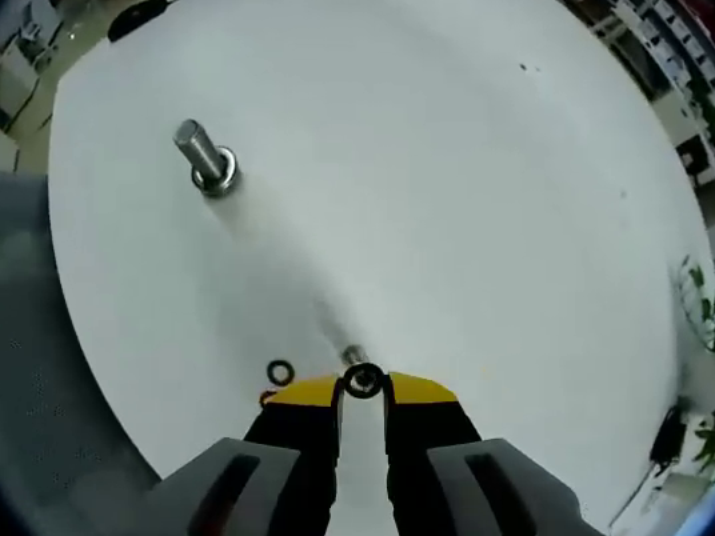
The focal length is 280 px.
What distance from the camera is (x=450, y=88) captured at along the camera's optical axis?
0.757 ft

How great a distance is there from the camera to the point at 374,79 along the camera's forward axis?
0.726ft

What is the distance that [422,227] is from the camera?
8.06 inches

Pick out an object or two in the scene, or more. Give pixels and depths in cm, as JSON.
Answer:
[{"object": "white table", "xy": [438, 132], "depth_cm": 22.0}, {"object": "metal threaded stud", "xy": [208, 159], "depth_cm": 15.3}]

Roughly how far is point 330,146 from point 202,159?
3.92 inches

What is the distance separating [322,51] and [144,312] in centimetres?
29.0

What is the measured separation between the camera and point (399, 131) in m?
0.215

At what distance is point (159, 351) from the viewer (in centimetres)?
16.8

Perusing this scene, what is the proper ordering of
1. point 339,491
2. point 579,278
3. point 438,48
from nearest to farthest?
point 339,491 → point 579,278 → point 438,48

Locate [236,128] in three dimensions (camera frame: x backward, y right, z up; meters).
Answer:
(-0.199, -0.101, 0.115)

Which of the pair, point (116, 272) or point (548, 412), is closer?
point (116, 272)

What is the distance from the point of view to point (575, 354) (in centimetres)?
20.8

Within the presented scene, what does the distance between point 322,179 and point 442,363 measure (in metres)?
0.162

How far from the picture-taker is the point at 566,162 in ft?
0.784

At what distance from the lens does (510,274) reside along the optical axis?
20.9 cm

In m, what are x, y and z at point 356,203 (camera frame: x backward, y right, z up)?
(-0.202, 0.000, 0.047)

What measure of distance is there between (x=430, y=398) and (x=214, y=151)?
17.9 centimetres

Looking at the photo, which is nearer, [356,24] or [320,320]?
[320,320]
